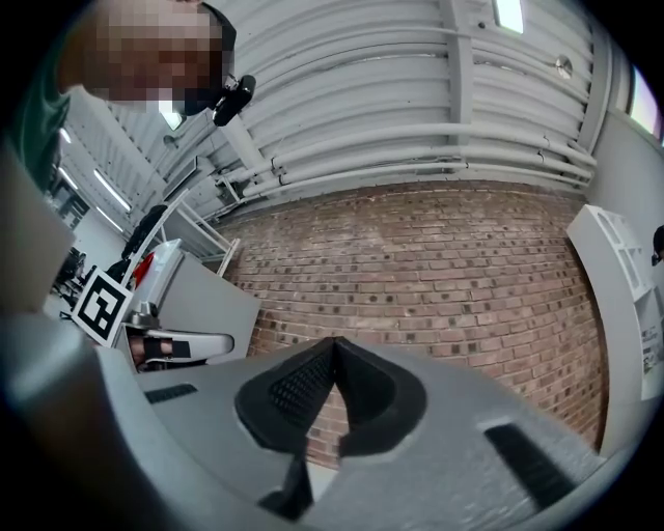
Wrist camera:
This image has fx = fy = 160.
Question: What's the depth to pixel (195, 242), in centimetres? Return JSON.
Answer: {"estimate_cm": 111.5}

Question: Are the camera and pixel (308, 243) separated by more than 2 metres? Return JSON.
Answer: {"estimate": false}

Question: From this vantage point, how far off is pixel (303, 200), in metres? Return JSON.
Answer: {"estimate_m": 1.453}

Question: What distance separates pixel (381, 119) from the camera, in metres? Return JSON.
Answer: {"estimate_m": 1.058}

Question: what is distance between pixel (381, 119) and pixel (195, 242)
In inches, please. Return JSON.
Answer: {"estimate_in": 77.0}

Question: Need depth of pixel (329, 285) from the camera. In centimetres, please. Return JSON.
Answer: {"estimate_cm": 86.3}

